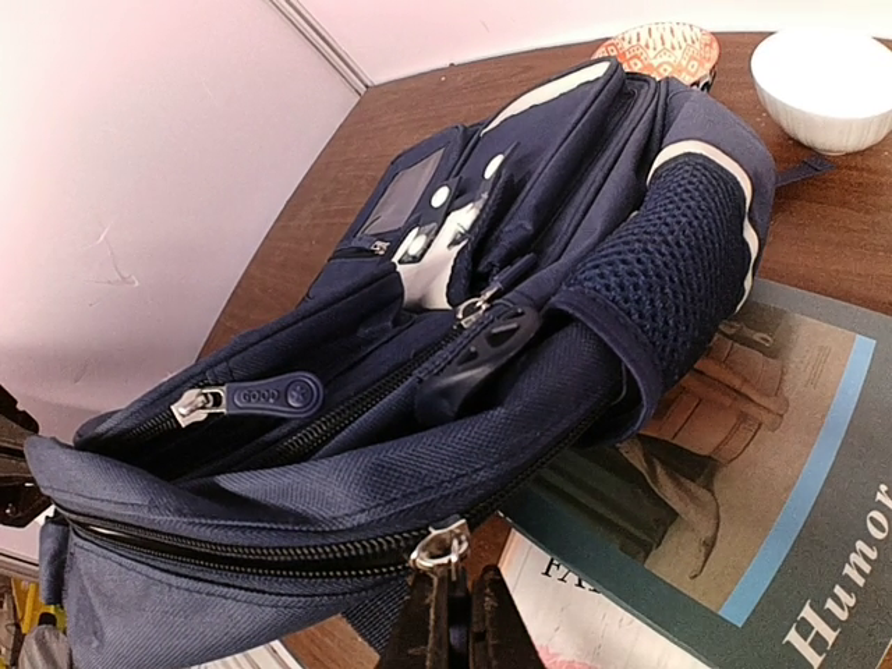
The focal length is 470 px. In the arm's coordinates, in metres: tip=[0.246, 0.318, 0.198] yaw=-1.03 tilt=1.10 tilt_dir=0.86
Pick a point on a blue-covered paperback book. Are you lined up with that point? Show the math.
Blue-covered paperback book: at (725, 460)
Where the gripper would land if lowered vertically: (597, 588)
Gap right in the image ≈ 0.060 m
Gap up in the image ≈ 0.042 m
Image right, in the arm's axes = (cos(yaw), sin(yaw)) = (cos(-1.03), sin(-1.03)) = (0.515, -0.857)
Image up, in the arm's axes = (-sin(yaw), cos(yaw)) = (0.857, 0.515)
Move = gap right · image right + gap up · image up = 0.060 · (0.515, -0.857) + 0.042 · (0.857, 0.515) = (0.067, -0.030) m
New position = tip + move = (0.246, 0.318) + (0.067, -0.030) = (0.313, 0.288) m
Distance to move = √(0.067² + (-0.030)²) = 0.073 m
Lined up (within 0.02 m)? 0.073 ≥ 0.02, so no
